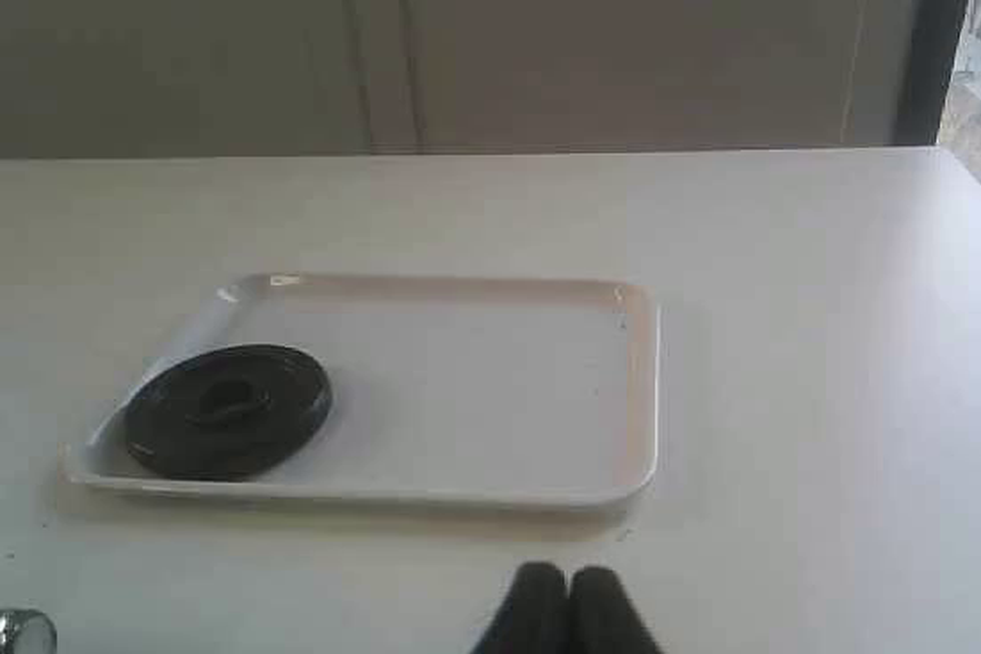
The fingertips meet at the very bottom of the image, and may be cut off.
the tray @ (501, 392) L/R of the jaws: left
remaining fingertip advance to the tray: 32.1 centimetres
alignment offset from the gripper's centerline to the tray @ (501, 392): left by 3.0 centimetres, down by 8.7 centimetres
